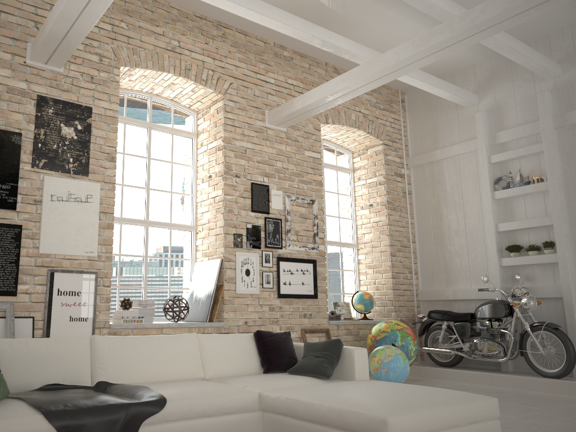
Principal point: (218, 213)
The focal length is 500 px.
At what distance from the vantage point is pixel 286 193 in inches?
270

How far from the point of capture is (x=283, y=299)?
257 inches

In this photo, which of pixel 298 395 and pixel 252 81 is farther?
pixel 252 81

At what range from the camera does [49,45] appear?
15.9 ft

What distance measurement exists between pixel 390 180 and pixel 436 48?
140 inches

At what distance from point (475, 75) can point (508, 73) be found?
20.6 inches

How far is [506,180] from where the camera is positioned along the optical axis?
725 cm

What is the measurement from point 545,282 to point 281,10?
4.96 meters

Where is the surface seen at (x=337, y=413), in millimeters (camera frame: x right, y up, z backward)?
(700, -1179, -2951)

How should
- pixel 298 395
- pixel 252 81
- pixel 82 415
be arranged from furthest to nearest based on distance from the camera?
1. pixel 252 81
2. pixel 298 395
3. pixel 82 415

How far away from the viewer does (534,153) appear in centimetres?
687

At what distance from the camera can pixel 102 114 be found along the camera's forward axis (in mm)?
5519

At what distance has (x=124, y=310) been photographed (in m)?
5.48

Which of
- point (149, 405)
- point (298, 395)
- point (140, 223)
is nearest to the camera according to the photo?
point (149, 405)

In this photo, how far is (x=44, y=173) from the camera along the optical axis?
5.06 meters

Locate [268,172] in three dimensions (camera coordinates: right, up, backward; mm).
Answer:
(661, 552, -6746)

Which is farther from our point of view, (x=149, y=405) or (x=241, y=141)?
(x=241, y=141)

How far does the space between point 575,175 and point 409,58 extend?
127 inches

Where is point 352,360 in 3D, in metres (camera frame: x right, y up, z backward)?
(1.10, -1.21, -4.13)

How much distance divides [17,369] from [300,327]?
409 centimetres

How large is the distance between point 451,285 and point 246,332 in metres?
3.66

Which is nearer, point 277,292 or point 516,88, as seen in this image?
point 277,292

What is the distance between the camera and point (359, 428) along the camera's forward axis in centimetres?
280
